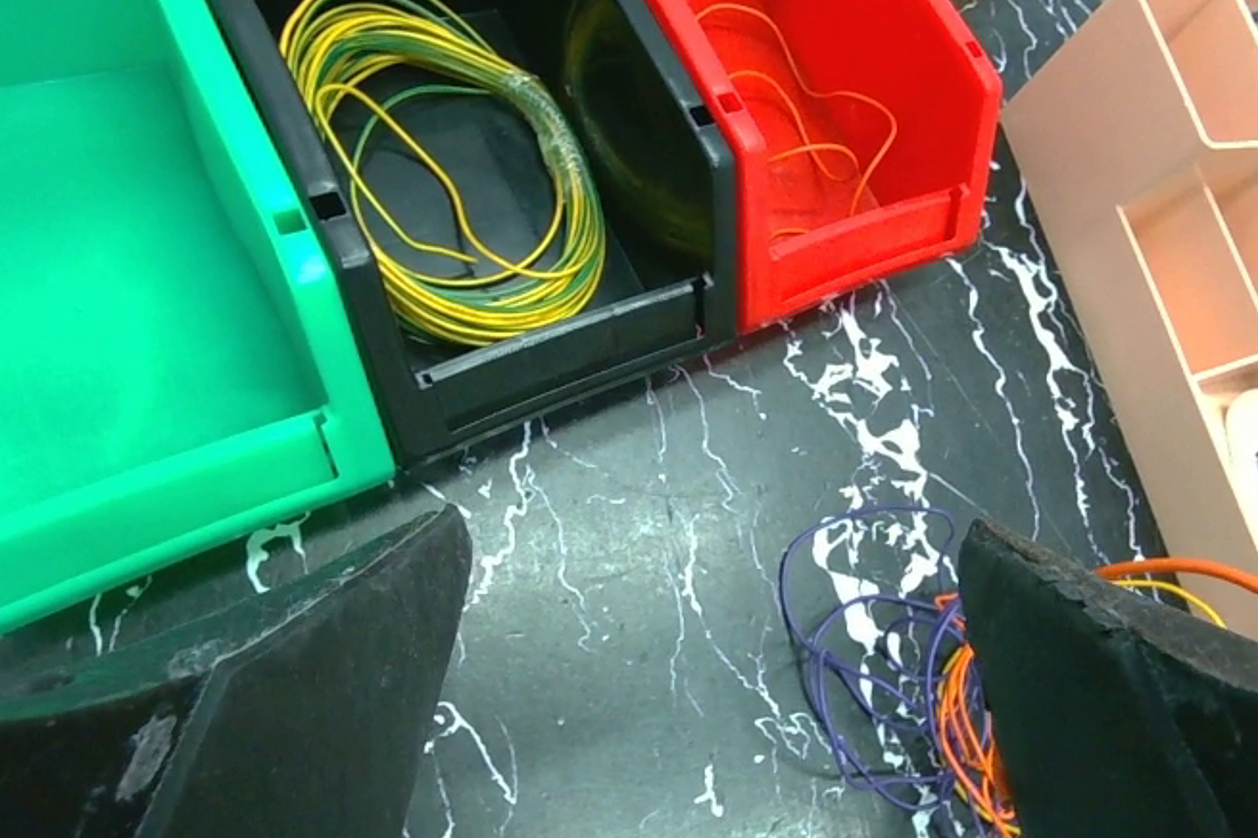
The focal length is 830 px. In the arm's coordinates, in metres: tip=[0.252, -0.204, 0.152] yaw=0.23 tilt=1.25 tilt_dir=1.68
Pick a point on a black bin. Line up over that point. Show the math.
Black bin: at (563, 16)
Spot straight below the gripper: (568, 623)
Gap right in the image ≈ -0.023 m
Gap up in the image ≈ 0.201 m
Image right, in the arm's axes = (cos(yaw), sin(yaw)) = (cos(0.23), sin(0.23)) = (0.974, 0.228)
Image up, in the arm's axes = (-sin(yaw), cos(yaw)) = (-0.228, 0.974)
Move = gap right × image right + gap up × image up = -0.023 × (0.974, 0.228) + 0.201 × (-0.228, 0.974) = (-0.068, 0.191) m
Target = tip + move = (0.252, -0.204) + (-0.068, 0.191) = (0.184, -0.013) m
Distance to move = √((-0.068)² + 0.191²) = 0.203 m
Lined up to begin with (within 0.02 m)? 0.203 ≥ 0.02, so no
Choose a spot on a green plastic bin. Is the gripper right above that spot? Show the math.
Green plastic bin: at (150, 416)
Spot straight below the gripper: (568, 623)
Gap right in the image ≈ -0.129 m
Gap up in the image ≈ 0.055 m
Image right, in the arm's axes = (cos(yaw), sin(yaw)) = (cos(0.23), sin(0.23)) = (0.974, 0.228)
Image up, in the arm's axes = (-sin(yaw), cos(yaw)) = (-0.228, 0.974)
Move = gap right × image right + gap up × image up = -0.129 × (0.974, 0.228) + 0.055 × (-0.228, 0.974) = (-0.138, 0.024) m
Target = tip + move = (0.252, -0.204) + (-0.138, 0.024) = (0.114, -0.180) m
Distance to move = √((-0.138)² + 0.024²) = 0.140 m
Lined up (within 0.02 m)? 0.140 ≥ 0.02, so no
